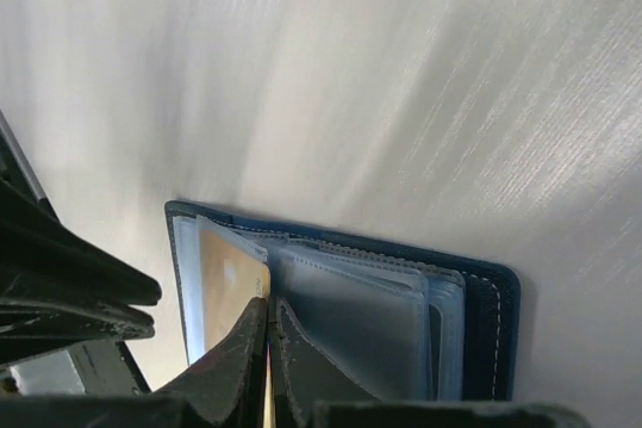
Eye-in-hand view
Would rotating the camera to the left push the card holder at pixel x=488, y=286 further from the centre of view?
yes
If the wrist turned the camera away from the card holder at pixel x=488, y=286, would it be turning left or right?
left
